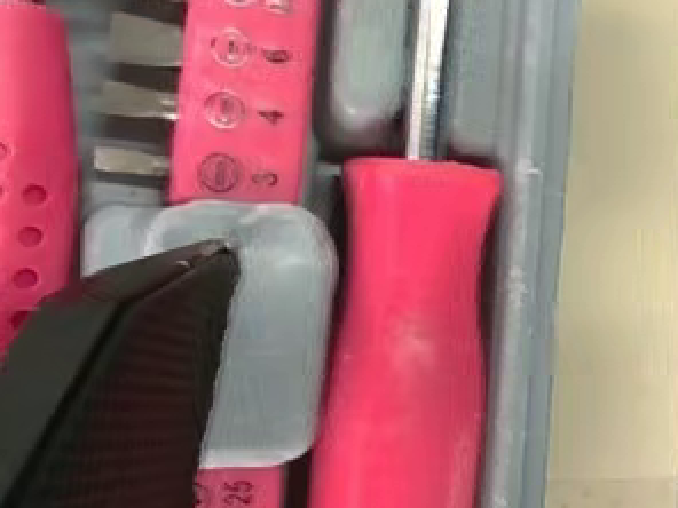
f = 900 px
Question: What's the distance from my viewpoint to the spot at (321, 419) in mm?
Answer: ~111 millimeters

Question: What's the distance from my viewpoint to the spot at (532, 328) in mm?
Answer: ~109 millimeters

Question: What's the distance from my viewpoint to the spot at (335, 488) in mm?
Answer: ~108 millimeters

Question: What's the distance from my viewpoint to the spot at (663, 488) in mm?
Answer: ~144 millimeters

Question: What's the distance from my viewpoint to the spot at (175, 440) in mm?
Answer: ~85 millimeters

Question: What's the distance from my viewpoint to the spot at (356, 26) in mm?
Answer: ~114 millimeters

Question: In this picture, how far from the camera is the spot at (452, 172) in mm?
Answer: ~108 millimeters

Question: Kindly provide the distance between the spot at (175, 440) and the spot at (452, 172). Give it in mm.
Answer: ~45 millimeters

